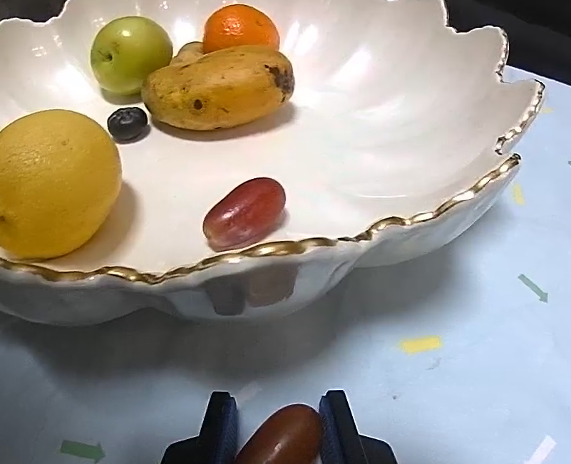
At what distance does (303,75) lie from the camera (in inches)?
10.00

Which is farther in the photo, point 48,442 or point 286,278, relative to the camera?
point 48,442

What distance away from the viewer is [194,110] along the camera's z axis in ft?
0.635

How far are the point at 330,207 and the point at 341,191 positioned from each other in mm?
13

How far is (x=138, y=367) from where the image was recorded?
5.16 inches

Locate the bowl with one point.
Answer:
(269,251)

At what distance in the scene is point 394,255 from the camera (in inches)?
4.39

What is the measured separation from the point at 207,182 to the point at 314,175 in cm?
4.6

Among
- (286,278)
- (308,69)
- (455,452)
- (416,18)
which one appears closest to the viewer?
(286,278)

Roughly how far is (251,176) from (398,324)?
9.0 centimetres

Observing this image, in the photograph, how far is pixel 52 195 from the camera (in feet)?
0.406

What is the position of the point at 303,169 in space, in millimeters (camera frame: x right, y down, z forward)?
(8, -28, 194)

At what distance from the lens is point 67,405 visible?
0.120 metres

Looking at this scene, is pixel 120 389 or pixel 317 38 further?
pixel 317 38

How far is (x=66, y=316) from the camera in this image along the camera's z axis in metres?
0.096

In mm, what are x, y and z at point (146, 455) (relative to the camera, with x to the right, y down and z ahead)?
(-40, 64, 110)

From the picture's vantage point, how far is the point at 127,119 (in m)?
0.204

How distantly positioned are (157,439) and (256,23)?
22.1cm

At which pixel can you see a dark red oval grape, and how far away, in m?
(276, 454), 0.099 m
